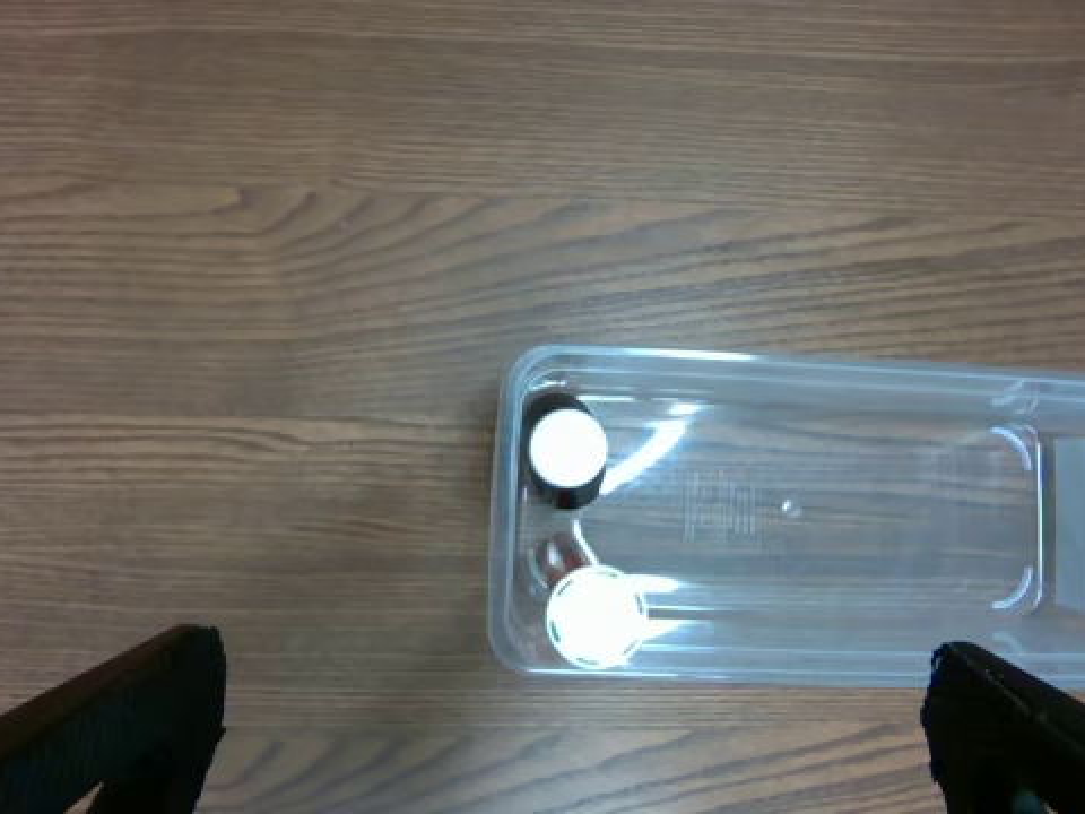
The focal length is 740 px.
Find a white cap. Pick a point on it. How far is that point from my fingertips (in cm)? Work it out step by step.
Where the fingertips would meet: pixel (567, 669), depth ≈ 9.5 cm
White cap: pixel (566, 437), depth ≈ 27.4 cm
Forward = object depth - fingertip depth = 27.4 - 9.5 = 17.9 cm
Right of the fingertips ≈ -0.2 cm
Down from the fingertips ≈ -2.3 cm
Total distance = √(forward² + right² + down²) = √(17.9² + (-0.2)² + (-2.3)²) = 18.0 cm
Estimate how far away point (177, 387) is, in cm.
37.3
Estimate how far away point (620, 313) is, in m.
0.400
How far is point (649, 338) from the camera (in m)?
0.400
